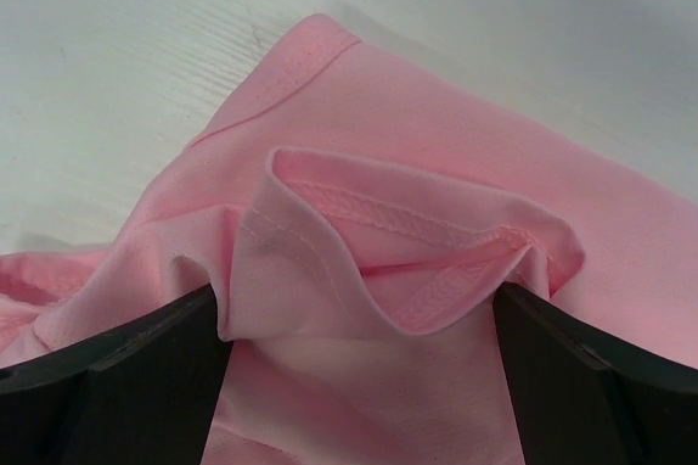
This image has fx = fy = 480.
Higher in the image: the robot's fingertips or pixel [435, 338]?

The robot's fingertips.

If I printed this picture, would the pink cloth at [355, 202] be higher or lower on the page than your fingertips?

Higher.

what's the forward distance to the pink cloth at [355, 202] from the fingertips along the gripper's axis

1.5 cm.

